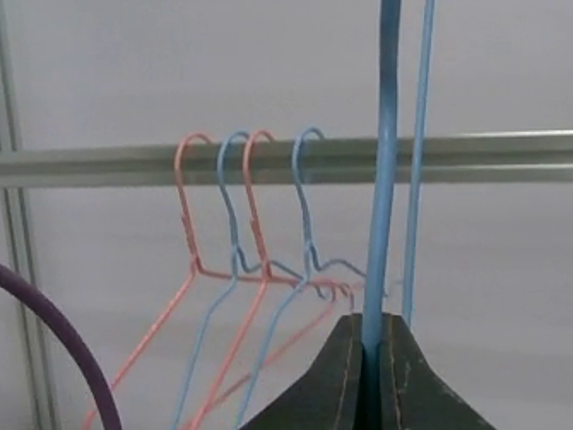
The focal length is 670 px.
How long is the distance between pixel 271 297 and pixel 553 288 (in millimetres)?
375

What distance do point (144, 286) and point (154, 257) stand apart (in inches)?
2.00

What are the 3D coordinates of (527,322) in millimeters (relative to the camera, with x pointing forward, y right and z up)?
(757, 286, -128)

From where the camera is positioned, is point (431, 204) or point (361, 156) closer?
point (361, 156)

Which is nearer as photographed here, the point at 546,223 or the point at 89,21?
the point at 546,223

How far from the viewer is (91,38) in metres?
0.972

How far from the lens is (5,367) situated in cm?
110.5

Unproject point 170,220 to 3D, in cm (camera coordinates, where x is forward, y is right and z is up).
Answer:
(96.9, -16.0, -0.9)

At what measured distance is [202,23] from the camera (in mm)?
890

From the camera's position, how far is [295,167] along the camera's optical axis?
18.07 inches

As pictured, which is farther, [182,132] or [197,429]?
[197,429]

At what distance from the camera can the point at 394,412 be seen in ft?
0.292

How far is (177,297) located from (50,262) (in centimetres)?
27.5

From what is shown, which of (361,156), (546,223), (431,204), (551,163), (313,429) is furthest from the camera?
(431,204)

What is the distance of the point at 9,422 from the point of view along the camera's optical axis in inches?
43.53

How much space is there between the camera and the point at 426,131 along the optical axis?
0.775 metres

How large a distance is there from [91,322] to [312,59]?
21.58 inches

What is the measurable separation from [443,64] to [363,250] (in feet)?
0.821

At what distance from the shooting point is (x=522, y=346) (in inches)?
30.08

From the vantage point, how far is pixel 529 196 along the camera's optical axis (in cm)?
73.9

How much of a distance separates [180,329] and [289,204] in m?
0.267

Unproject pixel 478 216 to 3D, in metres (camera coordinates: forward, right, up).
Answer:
(0.771, 0.227, -0.002)

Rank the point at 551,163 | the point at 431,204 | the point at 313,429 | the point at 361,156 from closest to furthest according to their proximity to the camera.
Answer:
the point at 313,429 → the point at 551,163 → the point at 361,156 → the point at 431,204
